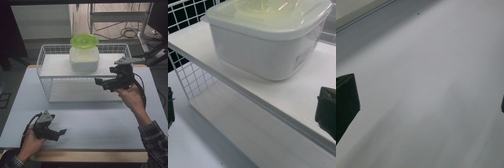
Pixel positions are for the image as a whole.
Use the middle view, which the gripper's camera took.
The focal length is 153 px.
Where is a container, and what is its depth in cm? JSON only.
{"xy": [265, 42], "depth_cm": 13.9}
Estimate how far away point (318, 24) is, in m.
0.15
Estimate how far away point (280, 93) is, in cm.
15.9
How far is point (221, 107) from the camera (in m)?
0.39
